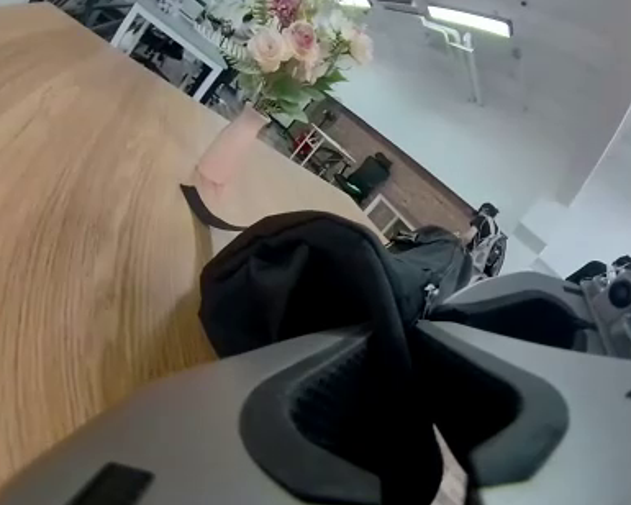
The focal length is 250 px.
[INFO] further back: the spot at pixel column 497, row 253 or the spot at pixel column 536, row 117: the spot at pixel column 536, row 117
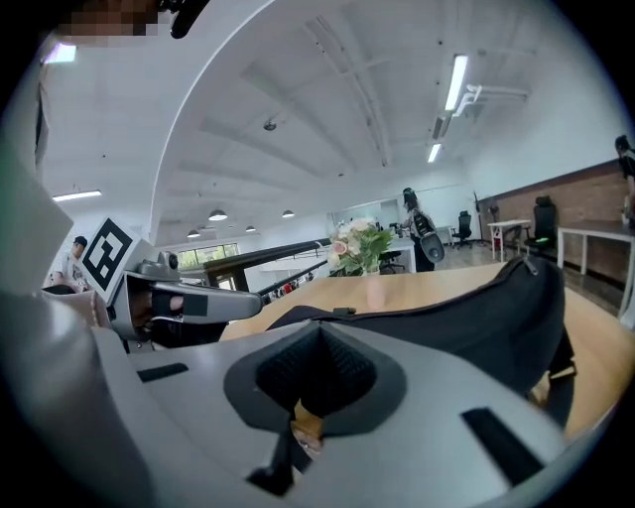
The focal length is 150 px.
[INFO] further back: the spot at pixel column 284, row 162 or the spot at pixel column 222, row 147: the spot at pixel column 284, row 162
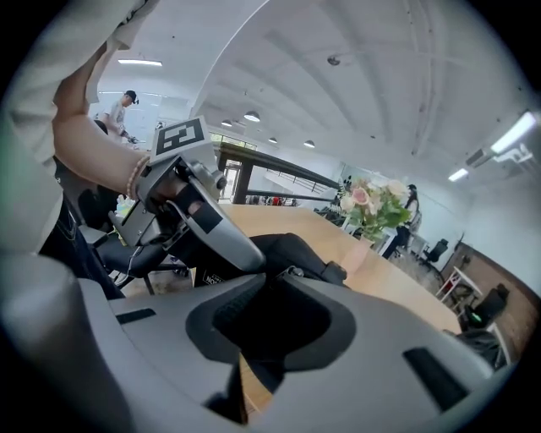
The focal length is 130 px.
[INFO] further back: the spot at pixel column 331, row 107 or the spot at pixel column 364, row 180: the spot at pixel column 331, row 107
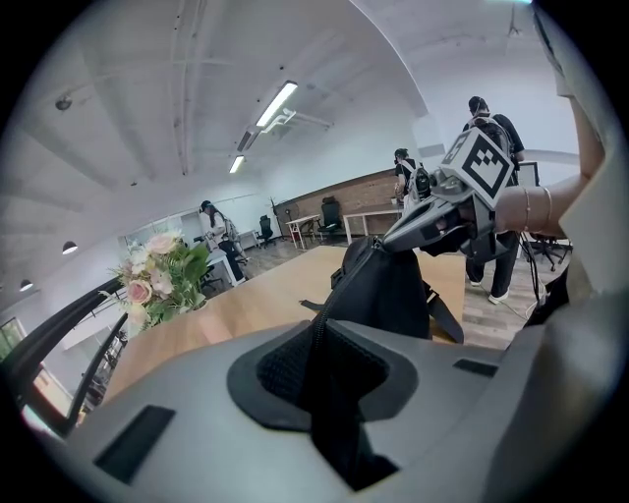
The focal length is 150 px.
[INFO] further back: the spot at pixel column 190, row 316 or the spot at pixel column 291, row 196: the spot at pixel column 291, row 196
